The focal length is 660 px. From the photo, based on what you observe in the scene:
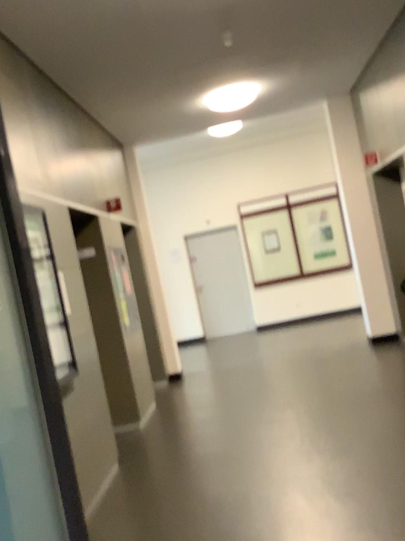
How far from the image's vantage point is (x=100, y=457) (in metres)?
4.54

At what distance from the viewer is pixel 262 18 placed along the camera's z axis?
490 centimetres

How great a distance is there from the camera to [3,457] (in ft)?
6.20

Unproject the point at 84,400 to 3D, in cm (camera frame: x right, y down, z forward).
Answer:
(-81, 89, 445)

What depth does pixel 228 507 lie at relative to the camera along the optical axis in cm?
379

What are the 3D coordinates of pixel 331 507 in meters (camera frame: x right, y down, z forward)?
(0.69, 1.27, 3.55)

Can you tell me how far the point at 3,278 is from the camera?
6.63ft

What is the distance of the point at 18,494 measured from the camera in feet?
6.53

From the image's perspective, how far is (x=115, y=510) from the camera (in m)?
4.07

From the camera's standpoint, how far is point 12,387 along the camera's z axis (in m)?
1.96

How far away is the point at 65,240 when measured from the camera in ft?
15.5

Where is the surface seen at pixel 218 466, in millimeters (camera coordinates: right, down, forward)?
(114, 1360, 4564)
